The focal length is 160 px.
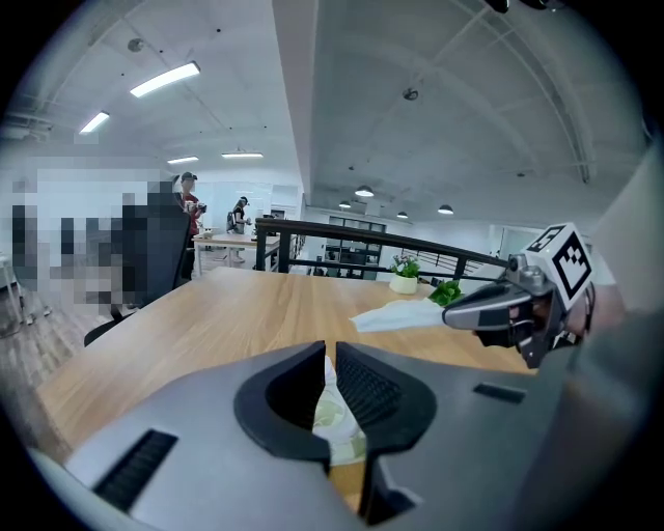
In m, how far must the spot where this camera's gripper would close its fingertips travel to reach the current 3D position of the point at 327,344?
0.239

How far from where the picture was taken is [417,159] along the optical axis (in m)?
3.682

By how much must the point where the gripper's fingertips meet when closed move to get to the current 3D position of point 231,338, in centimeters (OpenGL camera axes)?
(-21.7, -10.1, -17.1)

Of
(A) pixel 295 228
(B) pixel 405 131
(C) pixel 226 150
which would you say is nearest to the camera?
(A) pixel 295 228

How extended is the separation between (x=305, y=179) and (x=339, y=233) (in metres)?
3.276

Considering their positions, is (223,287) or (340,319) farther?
(223,287)

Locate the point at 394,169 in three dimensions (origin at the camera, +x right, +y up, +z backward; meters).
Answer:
(2.079, 3.152, -4.481)

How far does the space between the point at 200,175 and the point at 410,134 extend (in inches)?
258.74

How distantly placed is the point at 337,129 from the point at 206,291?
4.290 m

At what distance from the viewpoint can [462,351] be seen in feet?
1.000

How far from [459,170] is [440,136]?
1624 millimetres

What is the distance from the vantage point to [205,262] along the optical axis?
11.154ft

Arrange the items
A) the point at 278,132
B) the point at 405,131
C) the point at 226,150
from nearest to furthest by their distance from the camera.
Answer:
the point at 405,131 < the point at 278,132 < the point at 226,150

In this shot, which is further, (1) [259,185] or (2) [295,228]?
(1) [259,185]

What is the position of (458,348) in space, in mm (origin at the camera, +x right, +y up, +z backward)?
(329, -218, -314)

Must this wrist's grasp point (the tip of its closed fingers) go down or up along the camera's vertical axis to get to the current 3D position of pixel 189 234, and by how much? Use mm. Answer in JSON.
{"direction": "up", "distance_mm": 183}

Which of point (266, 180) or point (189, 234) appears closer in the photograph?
point (189, 234)

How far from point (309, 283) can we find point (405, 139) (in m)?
4.392

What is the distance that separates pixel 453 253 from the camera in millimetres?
1063

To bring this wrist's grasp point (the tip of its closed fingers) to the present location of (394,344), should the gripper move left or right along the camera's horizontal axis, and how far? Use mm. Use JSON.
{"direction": "right", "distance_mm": 143}

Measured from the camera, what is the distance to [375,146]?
3.554 m

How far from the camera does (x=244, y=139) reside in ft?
11.705

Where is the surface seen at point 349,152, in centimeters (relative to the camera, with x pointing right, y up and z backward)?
(52.0, 329.8, -400.8)

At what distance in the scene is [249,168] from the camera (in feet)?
14.305

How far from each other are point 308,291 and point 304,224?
1.465ft

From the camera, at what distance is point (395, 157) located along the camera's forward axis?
3.840m

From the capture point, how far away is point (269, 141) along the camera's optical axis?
3.768 meters
